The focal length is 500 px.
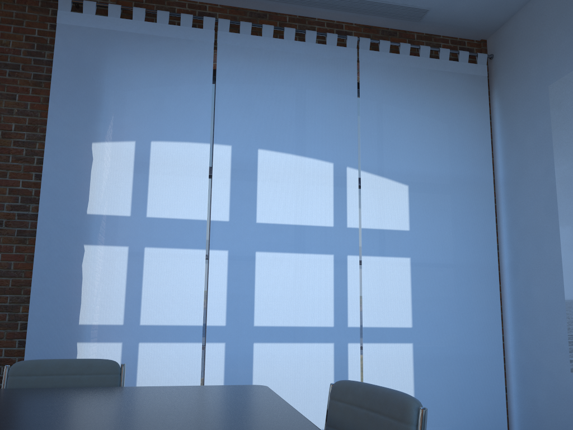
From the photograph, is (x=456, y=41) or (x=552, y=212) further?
(x=456, y=41)

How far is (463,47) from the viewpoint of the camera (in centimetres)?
509

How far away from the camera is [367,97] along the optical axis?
4.66 meters

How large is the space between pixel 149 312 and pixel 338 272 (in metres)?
1.62

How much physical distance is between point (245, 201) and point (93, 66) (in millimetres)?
1704

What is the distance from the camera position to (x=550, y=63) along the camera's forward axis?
4.21 m

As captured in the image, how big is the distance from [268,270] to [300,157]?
1049 millimetres

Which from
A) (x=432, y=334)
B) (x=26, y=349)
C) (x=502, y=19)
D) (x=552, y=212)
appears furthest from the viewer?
(x=502, y=19)

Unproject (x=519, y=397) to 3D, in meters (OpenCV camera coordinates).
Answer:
(2.06, 1.44, 4.40)

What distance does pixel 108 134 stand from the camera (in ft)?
13.5

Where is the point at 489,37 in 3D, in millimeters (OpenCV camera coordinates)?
(2084, -2023, 5080)

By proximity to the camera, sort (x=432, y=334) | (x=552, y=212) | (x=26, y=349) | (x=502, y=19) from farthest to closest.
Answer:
(x=502, y=19)
(x=432, y=334)
(x=552, y=212)
(x=26, y=349)

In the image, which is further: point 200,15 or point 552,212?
point 200,15

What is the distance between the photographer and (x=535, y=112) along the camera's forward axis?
4.36 m

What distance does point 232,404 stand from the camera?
6.26ft

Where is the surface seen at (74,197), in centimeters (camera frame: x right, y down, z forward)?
(-169, -30, 397)

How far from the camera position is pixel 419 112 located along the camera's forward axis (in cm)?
475

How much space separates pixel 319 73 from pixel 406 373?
9.22 feet

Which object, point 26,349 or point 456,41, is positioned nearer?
point 26,349

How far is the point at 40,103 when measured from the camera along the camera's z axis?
410cm

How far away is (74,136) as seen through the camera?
404cm

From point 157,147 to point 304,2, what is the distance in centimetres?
191

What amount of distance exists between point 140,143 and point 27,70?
111 cm
